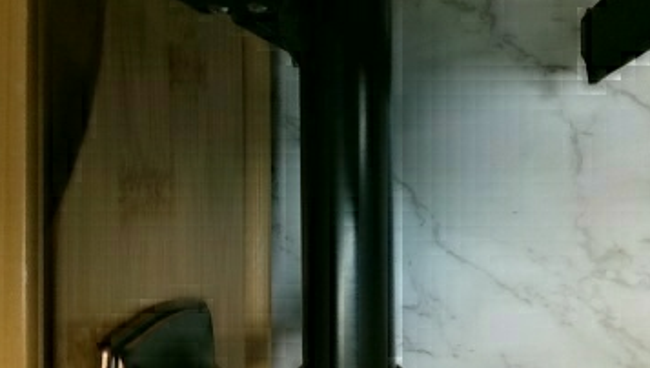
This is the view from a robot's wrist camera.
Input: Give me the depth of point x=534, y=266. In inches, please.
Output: 7.8
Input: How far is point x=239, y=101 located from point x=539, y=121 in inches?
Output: 4.1
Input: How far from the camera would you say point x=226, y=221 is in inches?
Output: 7.0
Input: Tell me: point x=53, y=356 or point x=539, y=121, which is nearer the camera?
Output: point x=53, y=356
